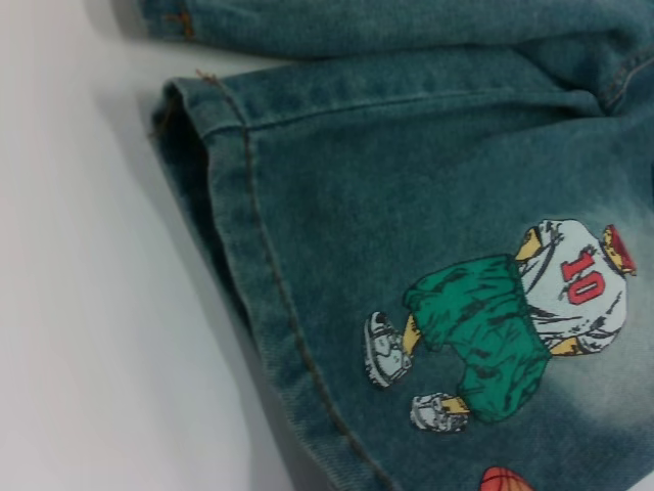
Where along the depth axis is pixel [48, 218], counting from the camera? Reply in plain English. Seen from the camera, pixel [48, 218] lies at a depth of 175 millimeters.
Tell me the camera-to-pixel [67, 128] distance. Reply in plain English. Pixel [67, 128] is at a depth of 185 millimeters.
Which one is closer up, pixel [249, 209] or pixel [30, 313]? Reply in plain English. Of pixel [249, 209] and pixel [30, 313], the lower depth value goes to pixel [30, 313].
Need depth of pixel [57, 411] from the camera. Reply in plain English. The estimated depth of pixel [57, 411] from the camera is 162 millimeters.
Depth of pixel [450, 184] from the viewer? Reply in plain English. The z-distance from the camera to pixel [450, 184] is 257 millimeters.
